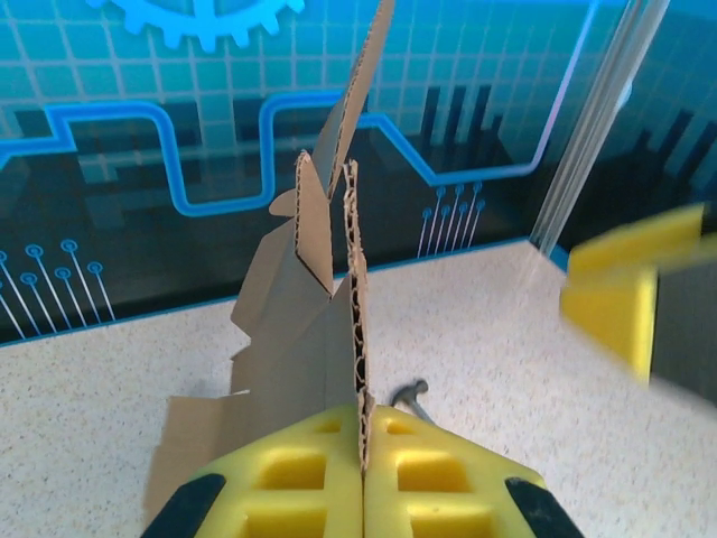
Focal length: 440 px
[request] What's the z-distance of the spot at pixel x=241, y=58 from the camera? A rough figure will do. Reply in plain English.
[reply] The spot at pixel x=241, y=58 lies at roughly 48 cm from the camera.
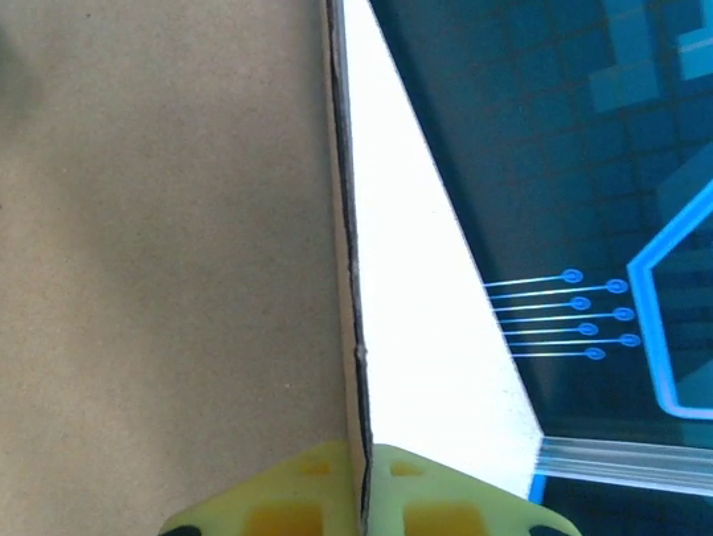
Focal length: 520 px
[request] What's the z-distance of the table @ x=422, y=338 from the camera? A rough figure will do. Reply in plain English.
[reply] The table @ x=422, y=338 lies at roughly 44 cm from the camera.
